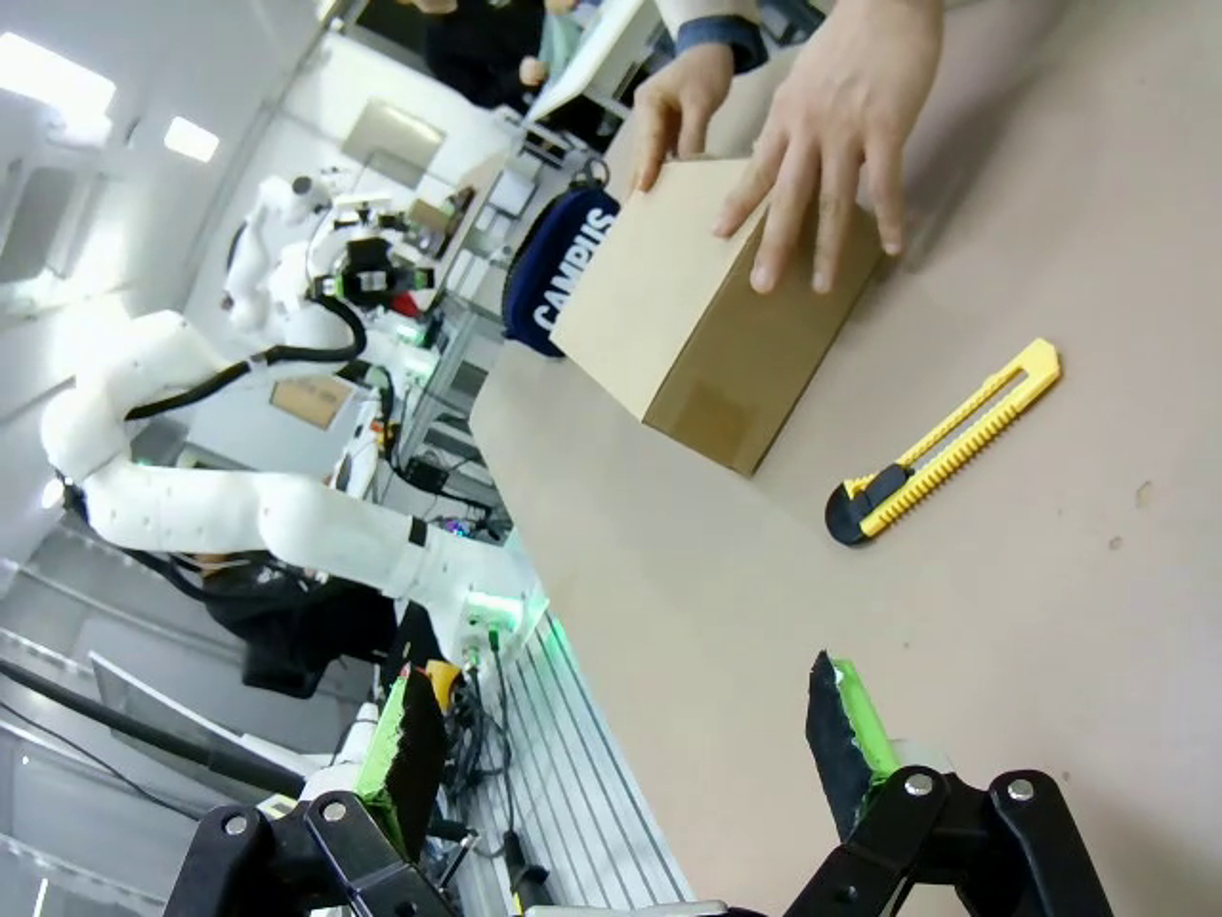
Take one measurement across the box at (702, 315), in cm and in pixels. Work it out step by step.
Physical size ~ 14.4 cm
Opposite edges: (642, 421), (763, 209)
Size in pixels = sqrt((763 - 642)**2 + (421 - 209)**2) = 244 px
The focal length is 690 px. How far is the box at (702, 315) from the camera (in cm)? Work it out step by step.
Distance = focal length * physical size / size in pixels = 690 * 14.4 / 244 = 40.7 cm
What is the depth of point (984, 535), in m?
0.276
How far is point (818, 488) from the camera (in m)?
0.381
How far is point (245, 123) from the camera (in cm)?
428.3
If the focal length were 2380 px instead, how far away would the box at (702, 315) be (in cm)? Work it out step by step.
Distance = focal length * physical size / size in pixels = 2380 * 14.4 / 244 = 140.5 cm
